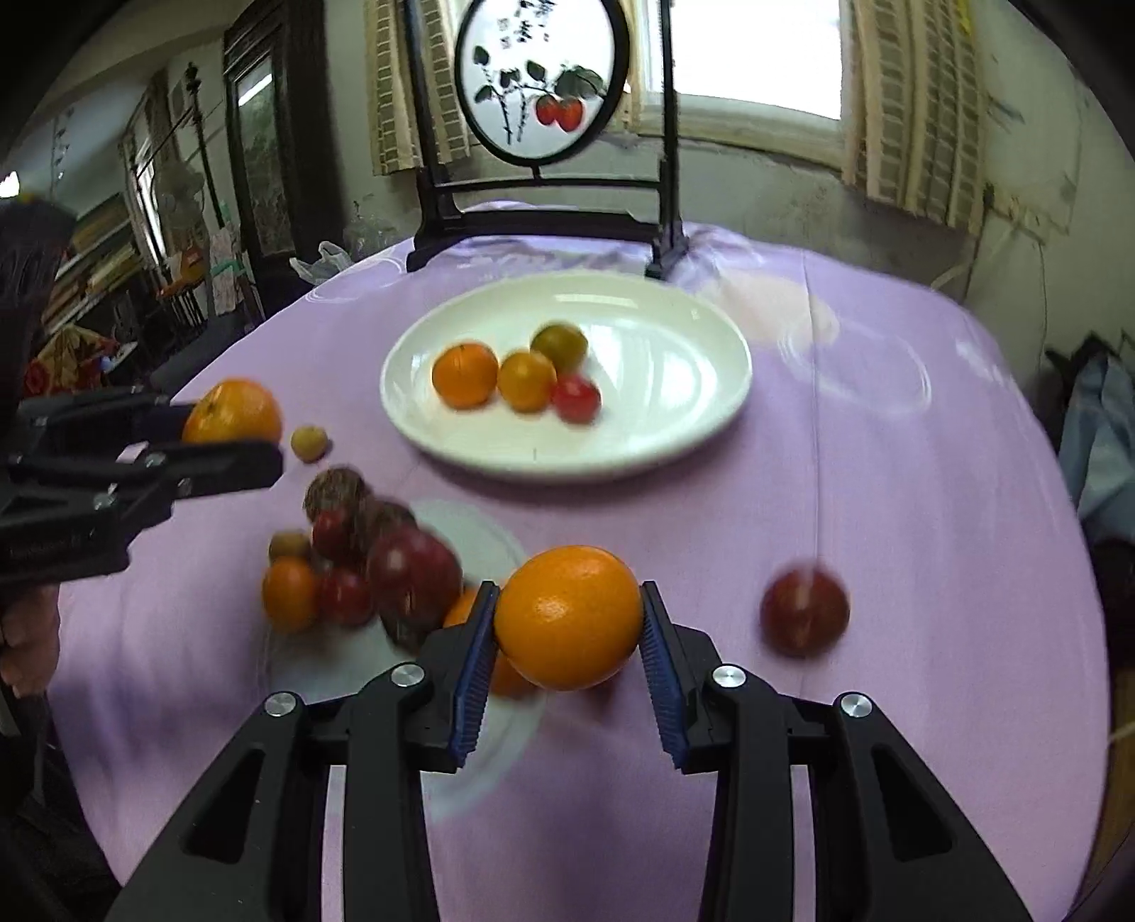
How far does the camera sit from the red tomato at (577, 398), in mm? 253 millimeters
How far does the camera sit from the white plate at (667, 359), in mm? 313 millimeters
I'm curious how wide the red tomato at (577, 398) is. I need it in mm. 30 millimeters
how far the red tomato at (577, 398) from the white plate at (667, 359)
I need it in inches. 4.0 inches
